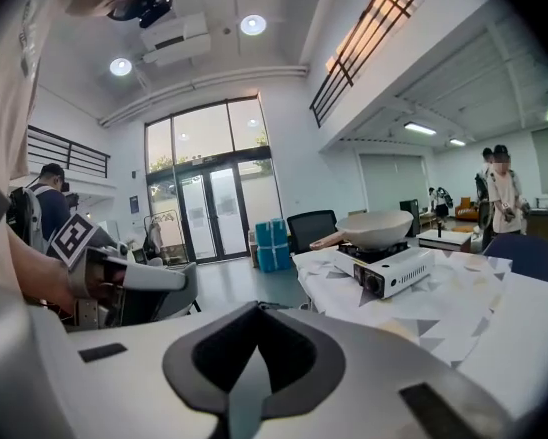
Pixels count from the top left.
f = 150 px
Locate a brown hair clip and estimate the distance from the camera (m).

I don't see any brown hair clip in this image.

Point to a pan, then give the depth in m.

(377, 230), 0.43 m

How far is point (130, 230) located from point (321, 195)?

5.37 m

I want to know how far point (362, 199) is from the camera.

3.96 m

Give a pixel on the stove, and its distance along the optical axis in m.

(391, 269), 0.37 m

